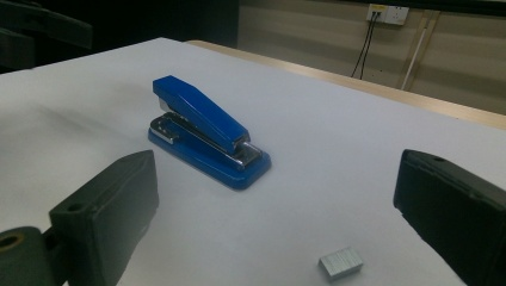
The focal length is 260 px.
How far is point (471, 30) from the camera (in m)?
1.089
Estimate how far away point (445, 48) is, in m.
1.161
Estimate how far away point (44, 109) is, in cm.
32.0
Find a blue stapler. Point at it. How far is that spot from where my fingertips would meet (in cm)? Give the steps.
Where the fingertips would meet: at (272, 162), depth ~ 11.2 cm
Blue stapler: at (196, 131), depth ~ 24.6 cm
Forward = object depth - fingertip depth = 24.6 - 11.2 = 13.4 cm
Right of the fingertips ~ -6.2 cm
Down from the fingertips ~ -2.0 cm
Distance = sqrt(forward**2 + right**2 + down**2) = sqrt(13.4**2 + (-6.2)**2 + (-2.0)**2) = 14.9 cm
